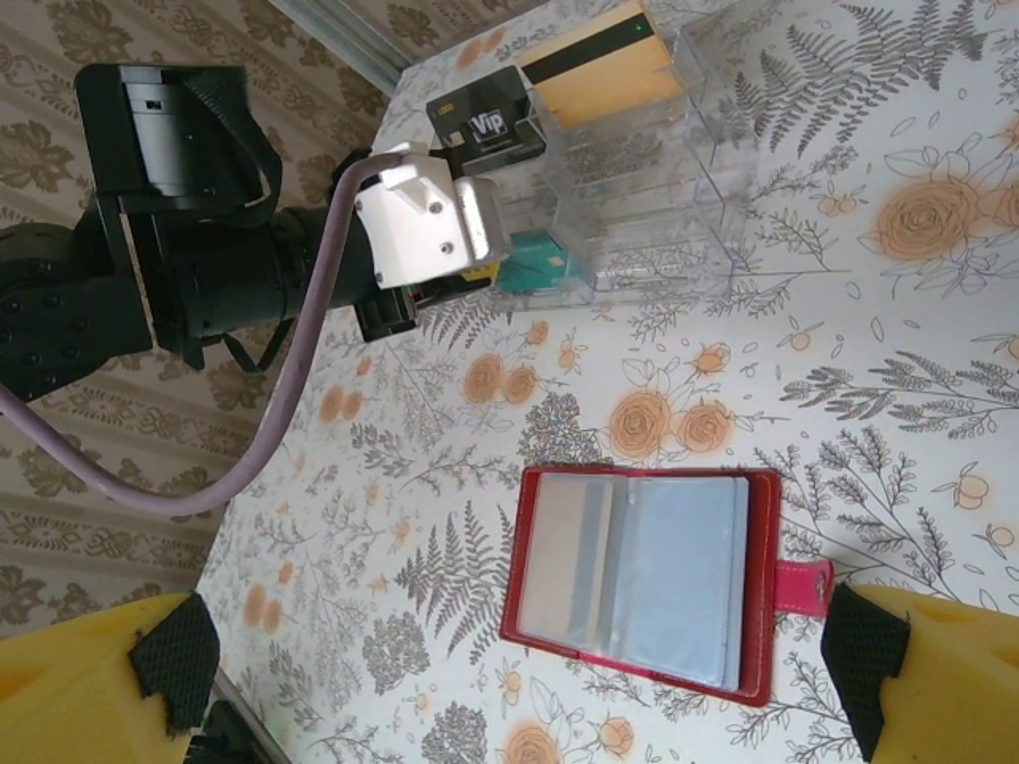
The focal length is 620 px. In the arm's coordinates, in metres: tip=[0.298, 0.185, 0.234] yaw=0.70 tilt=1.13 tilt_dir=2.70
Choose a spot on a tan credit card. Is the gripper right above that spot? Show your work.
Tan credit card: pixel (607, 67)
Spot straight below the gripper: (904, 685)
Gap right in the image ≈ -0.030 m
Gap up in the image ≈ 0.296 m
Image right, in the arm's axes = (cos(yaw), sin(yaw)) = (cos(0.70), sin(0.70)) = (0.765, 0.644)
Image up, in the arm's axes = (-sin(yaw), cos(yaw)) = (-0.644, 0.765)
Move = gap right × image right + gap up × image up = -0.030 × (0.765, 0.644) + 0.296 × (-0.644, 0.765) = (-0.214, 0.207) m
New position = tip + move = (0.298, 0.185) + (-0.214, 0.207) = (0.084, 0.392) m
Distance to move = √((-0.214)² + 0.207²) = 0.298 m
Lined up (within 0.02 m)? 0.298 ≥ 0.02, so no
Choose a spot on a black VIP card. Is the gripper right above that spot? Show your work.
Black VIP card: pixel (480, 123)
Spot straight below the gripper: (904, 685)
Gap right in the image ≈ -0.128 m
Gap up in the image ≈ 0.339 m
Image right, in the arm's axes = (cos(yaw), sin(yaw)) = (cos(0.70), sin(0.70)) = (0.765, 0.644)
Image up, in the arm's axes = (-sin(yaw), cos(yaw)) = (-0.644, 0.765)
Move = gap right × image right + gap up × image up = -0.128 × (0.765, 0.644) + 0.339 × (-0.644, 0.765) = (-0.316, 0.177) m
New position = tip + move = (0.298, 0.185) + (-0.316, 0.177) = (-0.018, 0.362) m
Distance to move = √((-0.316)² + 0.177²) = 0.362 m
Lined up (within 0.02 m)? 0.362 ≥ 0.02, so no
